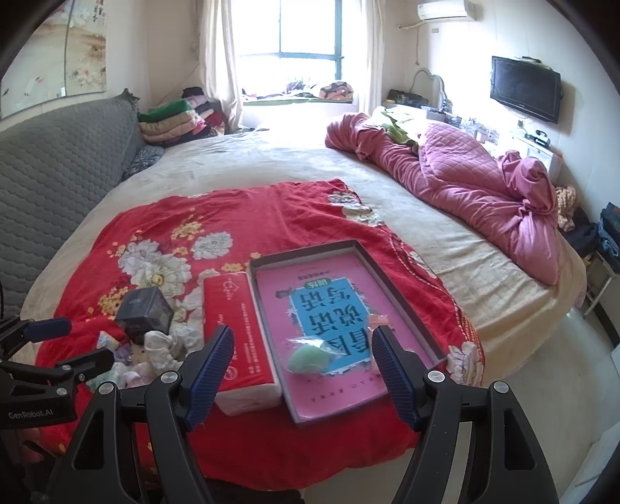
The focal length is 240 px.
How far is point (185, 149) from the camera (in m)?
1.365
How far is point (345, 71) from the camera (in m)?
2.746
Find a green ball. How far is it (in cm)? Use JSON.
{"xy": [309, 359], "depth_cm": 28.7}
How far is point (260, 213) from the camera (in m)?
0.642
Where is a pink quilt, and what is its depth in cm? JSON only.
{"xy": [468, 177], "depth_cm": 65.3}
